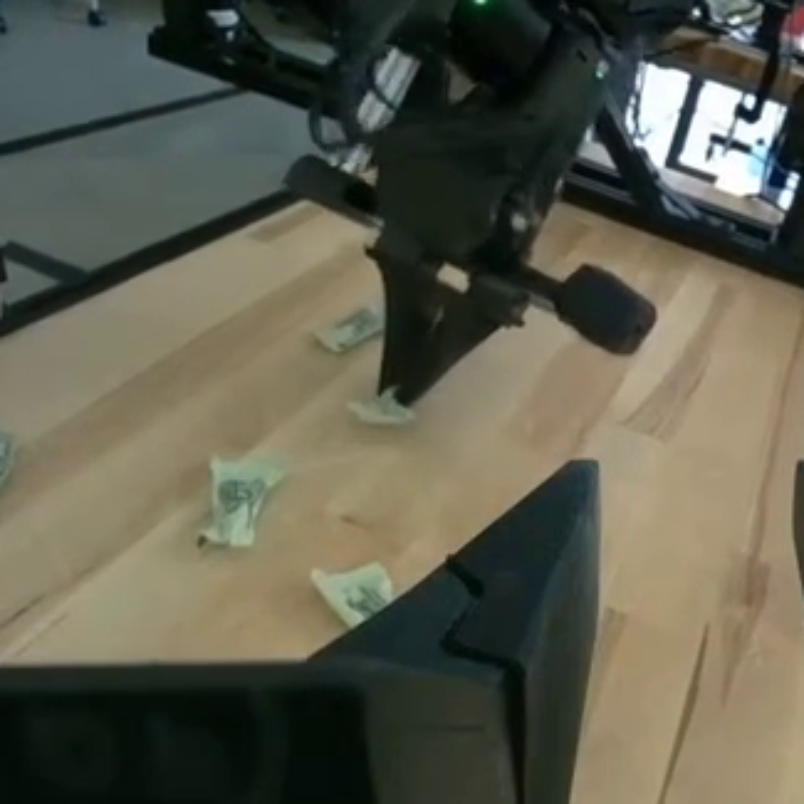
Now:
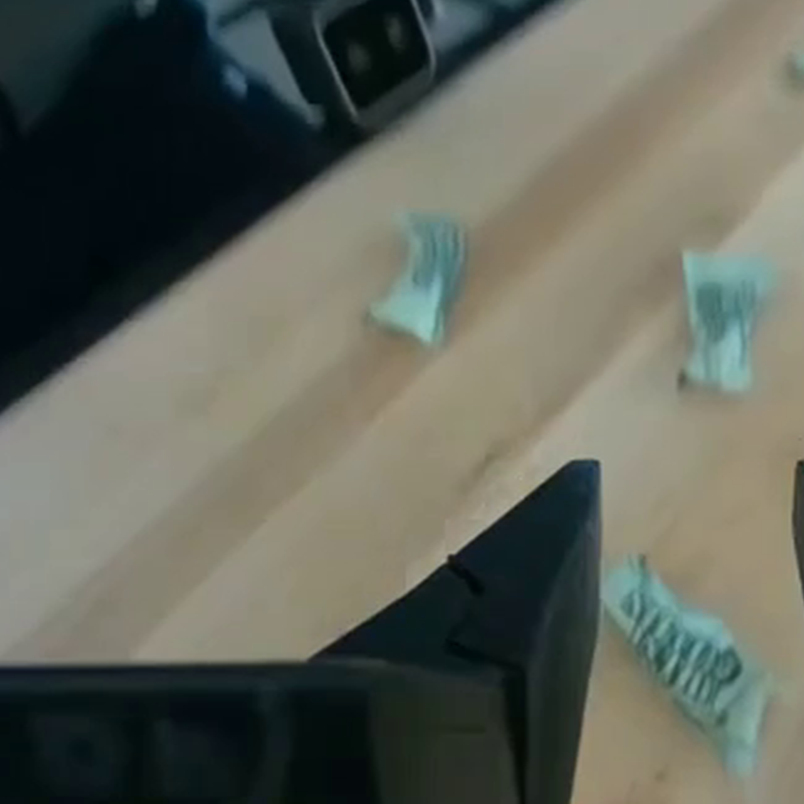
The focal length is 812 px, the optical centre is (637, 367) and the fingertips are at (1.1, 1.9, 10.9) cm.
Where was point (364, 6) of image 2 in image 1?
out of view
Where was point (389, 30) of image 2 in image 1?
out of view
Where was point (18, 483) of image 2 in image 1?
out of view
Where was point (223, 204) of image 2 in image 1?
out of view
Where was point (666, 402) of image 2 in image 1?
[186, 560]
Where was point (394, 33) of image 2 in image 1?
out of view
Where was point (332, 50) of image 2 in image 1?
out of view
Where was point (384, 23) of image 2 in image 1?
out of view
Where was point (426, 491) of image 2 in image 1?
out of view
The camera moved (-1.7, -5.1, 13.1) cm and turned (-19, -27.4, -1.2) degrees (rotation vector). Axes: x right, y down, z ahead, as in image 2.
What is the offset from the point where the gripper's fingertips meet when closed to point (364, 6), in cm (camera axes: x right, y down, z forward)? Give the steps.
In image 1: out of view, so can't triangulate
Depth: about 28.1 cm
Right of the camera = (x - centre x) * depth / focal length = (364 - 637) * 28.1 / 812 = -9.4 cm
Down from the camera = (y - centre y) * depth / focal length = (6 - 367) * 28.1 / 812 = -12.5 cm
Offset = (right, down, depth) - fingertips = (-9.4, -12.5, 28.1) - (1.1, 1.9, 10.9) = (-10.5, -14.4, 17.2) cm
Between the fingers? no
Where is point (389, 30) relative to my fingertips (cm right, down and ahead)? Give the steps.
In image 1: out of view, so can't triangulate
Depth: about 29.2 cm
Right of the camera = (x - centre x) * depth / focal length = (389 - 637) * 29.2 / 812 = -8.9 cm
Down from the camera = (y - centre y) * depth / focal length = (30 - 367) * 29.2 / 812 = -12.1 cm
Offset = (right, down, depth) - fingertips = (-8.9, -12.1, 29.2) - (1.1, 1.9, 10.9) = (-10.0, -14.0, 18.3) cm
Between the fingers? no
